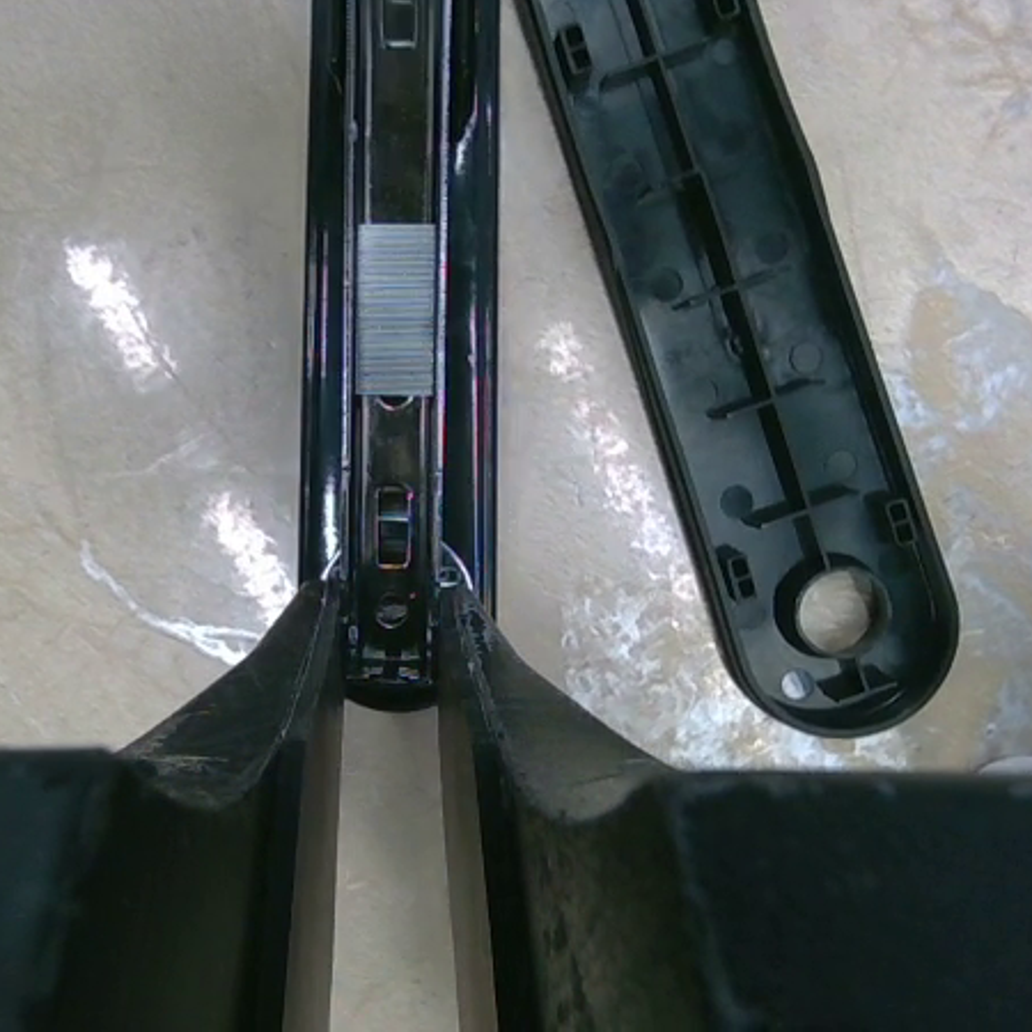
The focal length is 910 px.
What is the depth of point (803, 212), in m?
0.159
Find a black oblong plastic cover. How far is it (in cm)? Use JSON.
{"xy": [675, 120], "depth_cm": 15.7}
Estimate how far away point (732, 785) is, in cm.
3.3
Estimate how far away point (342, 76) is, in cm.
14.7
